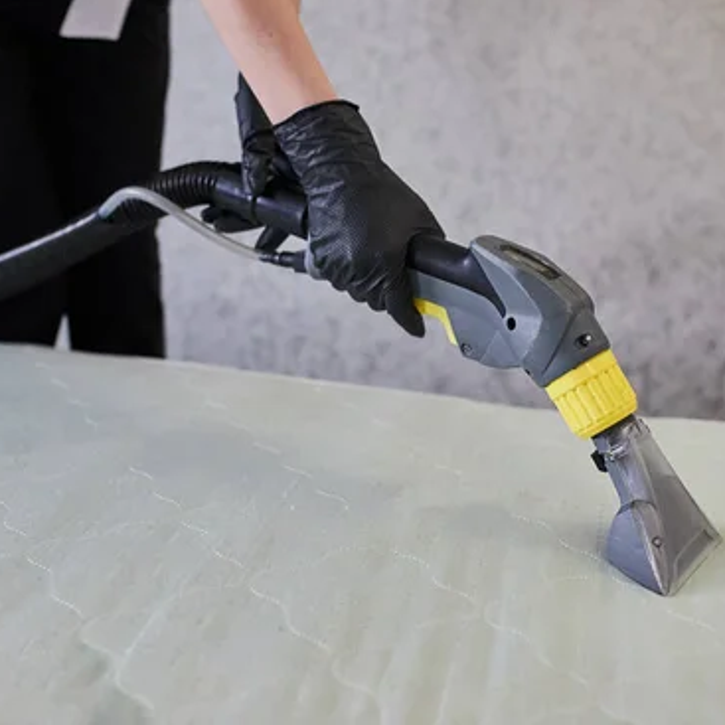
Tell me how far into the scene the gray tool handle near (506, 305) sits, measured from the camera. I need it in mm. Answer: 1104 millimeters
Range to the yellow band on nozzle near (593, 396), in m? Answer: 1.100 meters
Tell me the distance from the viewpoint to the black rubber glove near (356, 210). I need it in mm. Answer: 1122 millimeters
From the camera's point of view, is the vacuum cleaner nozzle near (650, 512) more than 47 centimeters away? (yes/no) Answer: yes
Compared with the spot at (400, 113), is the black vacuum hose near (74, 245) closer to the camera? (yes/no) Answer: yes
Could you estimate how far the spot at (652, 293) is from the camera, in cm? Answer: 161.3 centimeters
